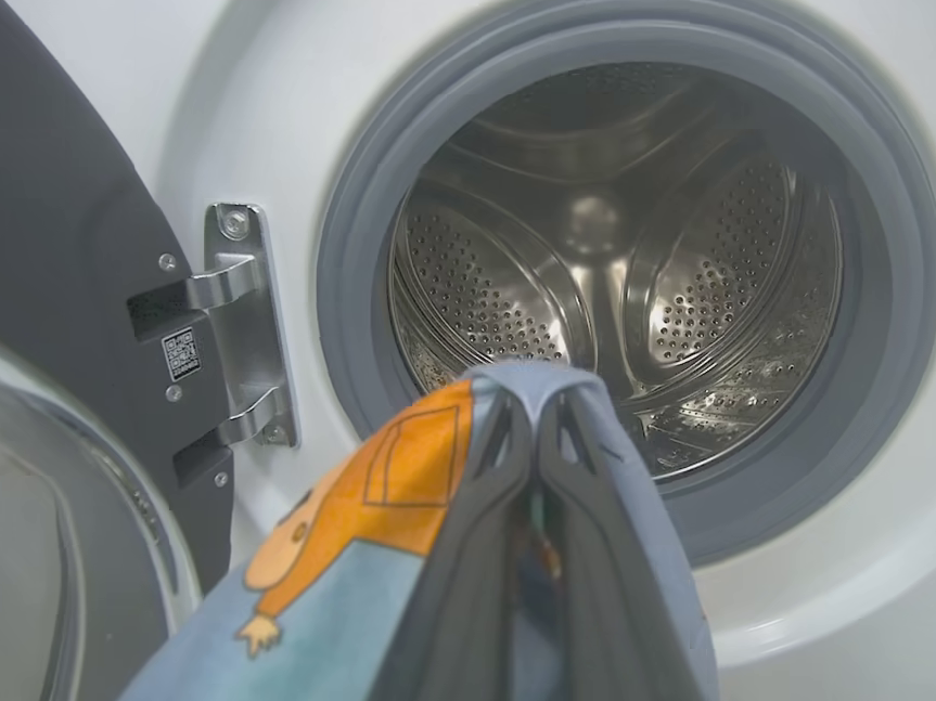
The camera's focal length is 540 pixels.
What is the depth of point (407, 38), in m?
0.229
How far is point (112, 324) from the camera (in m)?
0.191
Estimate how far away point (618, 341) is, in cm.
62.1
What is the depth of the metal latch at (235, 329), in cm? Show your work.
Actual size ≈ 12.0 cm
Endpoints: (216, 203), (253, 439)
Apparent size = √((253 − 216)² + (439 − 203)²) = 239 px
Distance from the camera = focal length × actual size ÷ apparent size = 540 × 12.0 ÷ 239 = 27.1 cm
